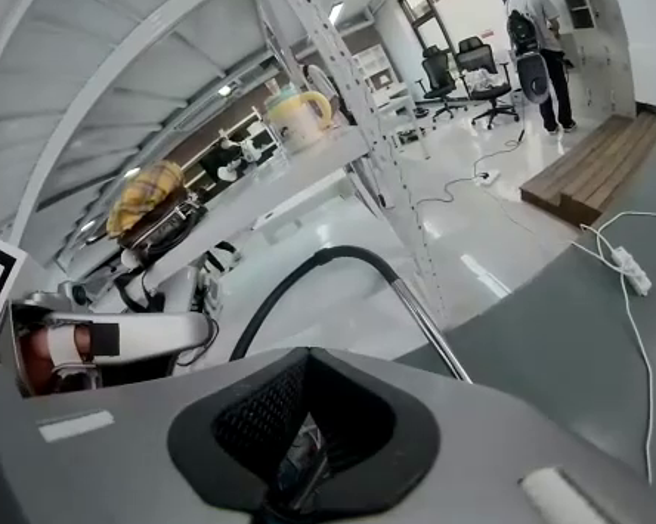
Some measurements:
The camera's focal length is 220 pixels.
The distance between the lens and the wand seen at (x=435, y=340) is forty-eight centimetres.
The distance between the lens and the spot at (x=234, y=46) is fifty-one centimetres.
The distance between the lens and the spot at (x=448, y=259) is one hundred thirty-eight centimetres.
